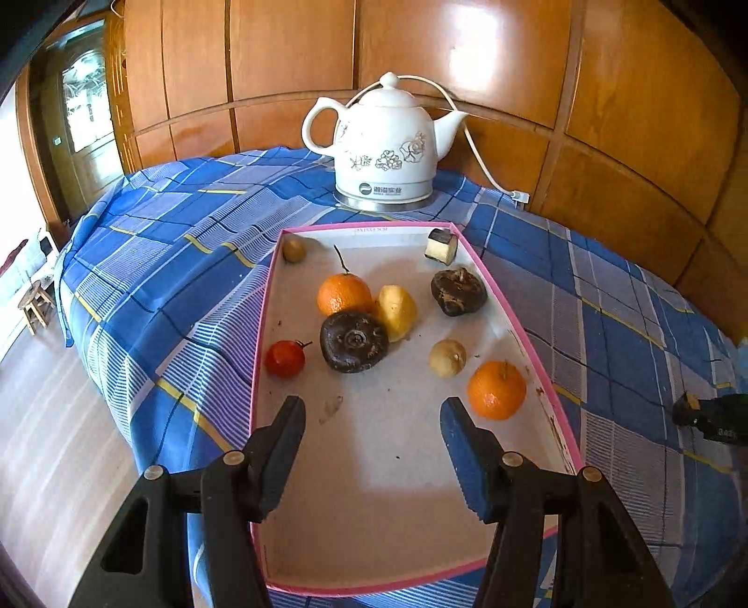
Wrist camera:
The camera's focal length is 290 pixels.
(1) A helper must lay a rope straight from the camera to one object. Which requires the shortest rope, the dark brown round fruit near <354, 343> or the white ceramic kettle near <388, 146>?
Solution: the dark brown round fruit
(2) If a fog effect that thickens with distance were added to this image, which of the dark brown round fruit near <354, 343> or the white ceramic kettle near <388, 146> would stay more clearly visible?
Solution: the dark brown round fruit
